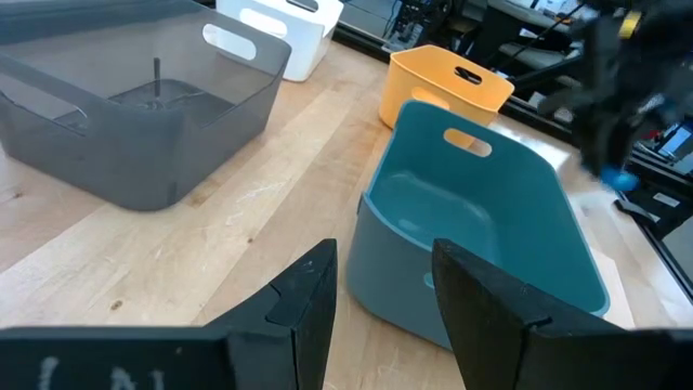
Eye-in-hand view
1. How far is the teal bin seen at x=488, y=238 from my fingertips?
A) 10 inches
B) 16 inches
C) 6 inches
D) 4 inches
A)
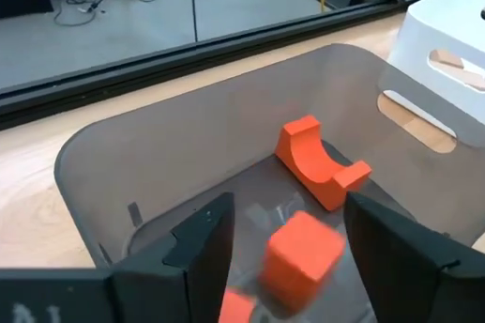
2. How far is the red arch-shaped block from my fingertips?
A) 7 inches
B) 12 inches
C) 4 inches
C)
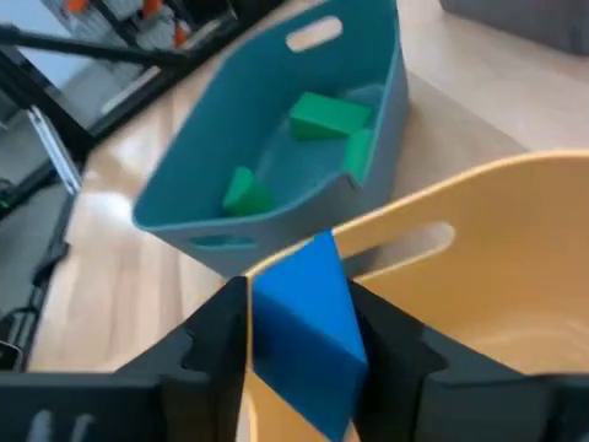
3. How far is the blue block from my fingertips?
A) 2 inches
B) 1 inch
B)
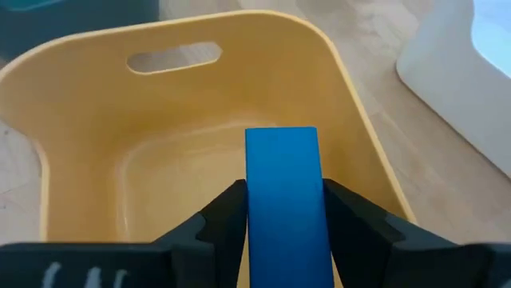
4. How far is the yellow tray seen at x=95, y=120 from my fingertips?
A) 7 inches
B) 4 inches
B)
